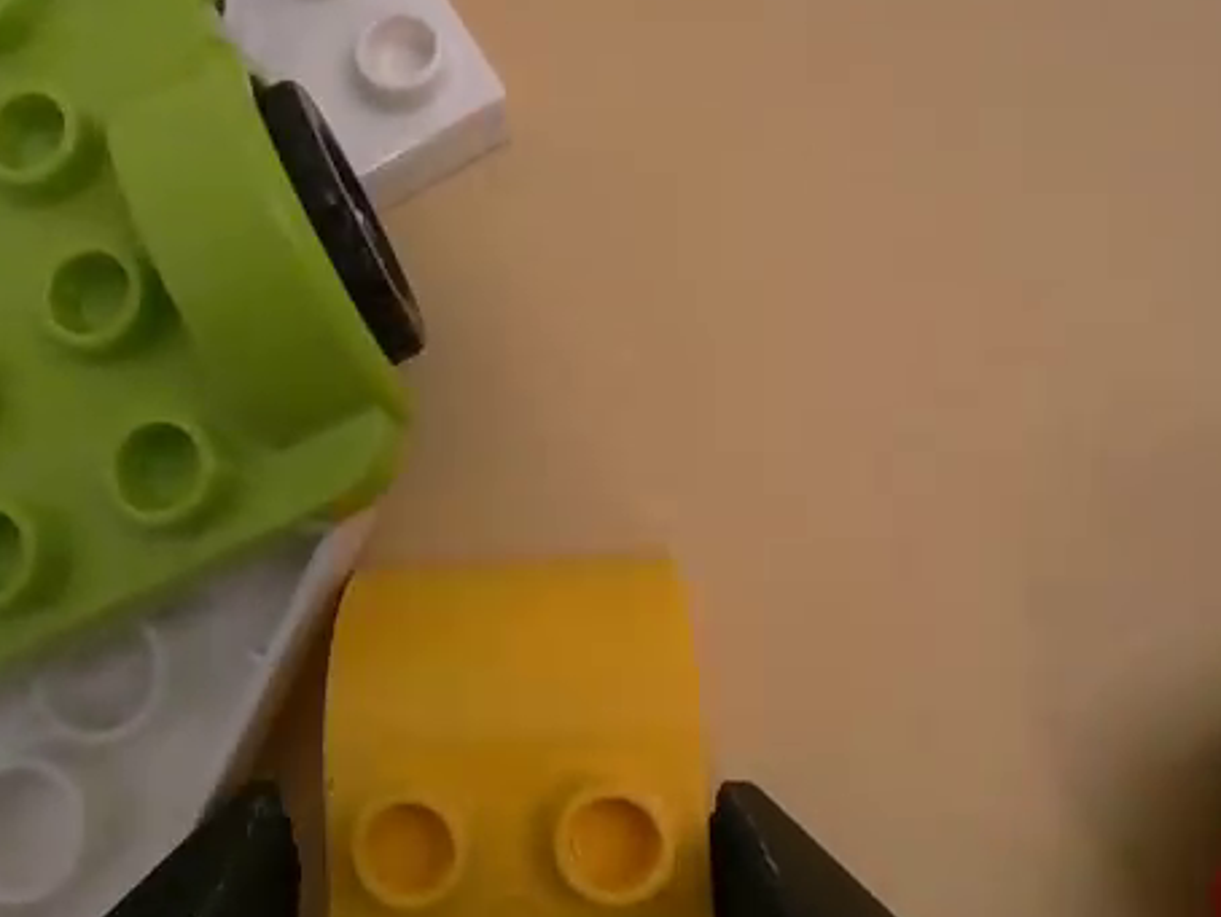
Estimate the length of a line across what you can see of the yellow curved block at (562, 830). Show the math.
True size ~ 3.1 cm
Edges: (327, 841), (708, 824)
Size in the image = sqrt((708 - 327)**2 + (841 - 824)**2) = 381 px
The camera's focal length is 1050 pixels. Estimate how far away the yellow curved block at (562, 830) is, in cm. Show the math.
Depth = focal length * true size / size in the image = 1050 * 3.1 / 381 = 8.5 cm
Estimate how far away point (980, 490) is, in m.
0.107
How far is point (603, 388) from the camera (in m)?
0.112
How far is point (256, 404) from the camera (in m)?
0.084
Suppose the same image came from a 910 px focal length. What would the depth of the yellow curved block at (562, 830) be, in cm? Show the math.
Depth = focal length * true size / size in the image = 910 * 3.1 / 381 = 7.4 cm
